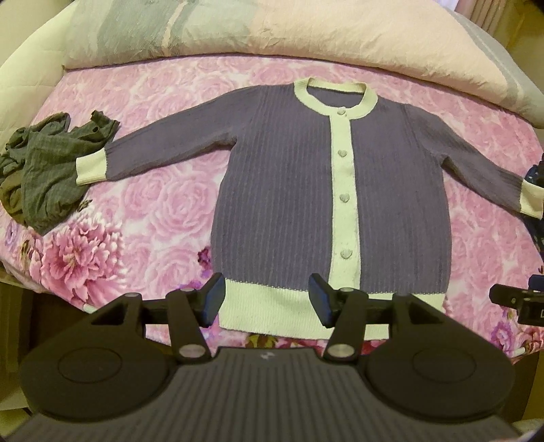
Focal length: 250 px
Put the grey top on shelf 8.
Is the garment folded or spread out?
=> It is spread out flat with its sleeves extended.
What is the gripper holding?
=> Nothing visible
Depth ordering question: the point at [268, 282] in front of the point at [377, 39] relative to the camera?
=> yes
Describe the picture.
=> A dark grey long-sleeved top with cream trim lies on a pink floral bedspread, with a black gripper in the foreground.
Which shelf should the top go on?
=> Shelf 8
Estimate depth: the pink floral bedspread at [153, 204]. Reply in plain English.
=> That's 45.0cm.
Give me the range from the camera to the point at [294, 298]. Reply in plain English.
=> It's about 37.7cm away.
